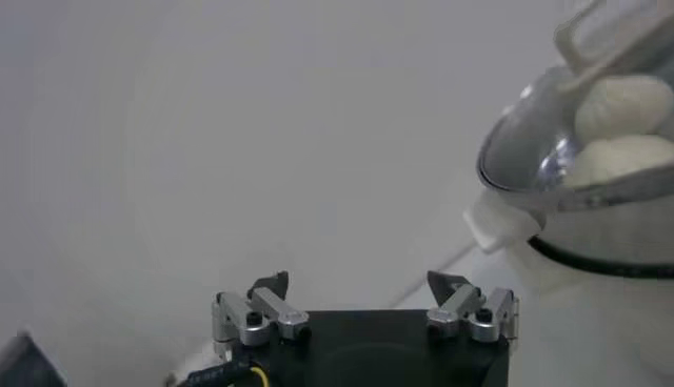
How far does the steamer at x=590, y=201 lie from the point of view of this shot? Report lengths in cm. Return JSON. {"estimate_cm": 19.3}
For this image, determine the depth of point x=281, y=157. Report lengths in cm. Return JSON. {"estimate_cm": 61.6}
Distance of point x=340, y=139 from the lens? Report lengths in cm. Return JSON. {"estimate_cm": 60.8}
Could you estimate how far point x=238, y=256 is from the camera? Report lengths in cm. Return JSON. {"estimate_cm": 67.2}
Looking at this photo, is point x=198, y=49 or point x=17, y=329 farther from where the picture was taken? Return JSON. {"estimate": "point x=17, y=329"}
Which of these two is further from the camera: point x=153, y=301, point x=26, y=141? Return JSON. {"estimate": "point x=153, y=301"}
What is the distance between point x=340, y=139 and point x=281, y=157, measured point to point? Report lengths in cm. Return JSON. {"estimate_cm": 10.9}
